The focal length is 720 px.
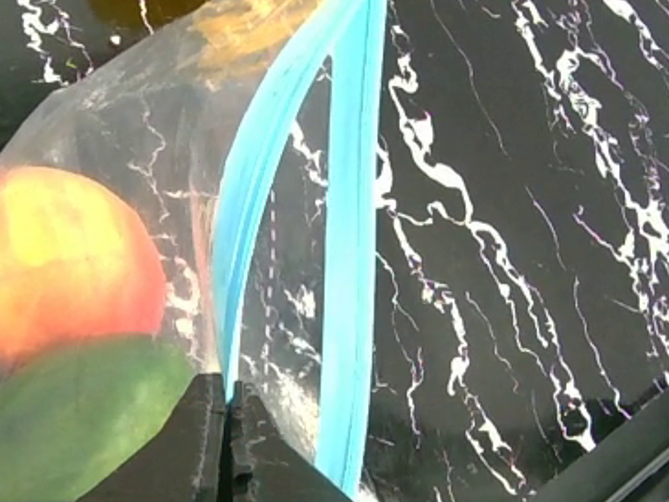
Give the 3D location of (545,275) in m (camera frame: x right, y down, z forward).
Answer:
(0.119, 0.015, 0.427)

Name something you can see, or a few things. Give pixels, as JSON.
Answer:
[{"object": "peach-orange fruit", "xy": [54, 261]}]

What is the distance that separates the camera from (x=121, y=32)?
325 mm

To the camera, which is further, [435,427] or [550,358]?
[550,358]

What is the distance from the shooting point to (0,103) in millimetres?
287

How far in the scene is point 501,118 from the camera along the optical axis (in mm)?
441

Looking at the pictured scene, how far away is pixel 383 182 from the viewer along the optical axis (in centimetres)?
38.3

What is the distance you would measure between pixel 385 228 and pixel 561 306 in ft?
0.408

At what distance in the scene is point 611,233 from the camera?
466 millimetres

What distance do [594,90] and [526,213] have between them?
11.6cm

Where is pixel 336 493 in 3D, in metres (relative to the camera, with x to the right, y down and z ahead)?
(0.000, 0.030, 0.087)

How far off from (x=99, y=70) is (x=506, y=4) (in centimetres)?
27.0

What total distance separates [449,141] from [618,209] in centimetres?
13.3

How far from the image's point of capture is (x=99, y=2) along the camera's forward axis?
0.323 meters

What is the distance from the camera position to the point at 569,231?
446mm

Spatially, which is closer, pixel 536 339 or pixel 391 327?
pixel 391 327

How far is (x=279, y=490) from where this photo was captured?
0.283ft

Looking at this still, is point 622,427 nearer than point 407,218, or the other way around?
point 407,218
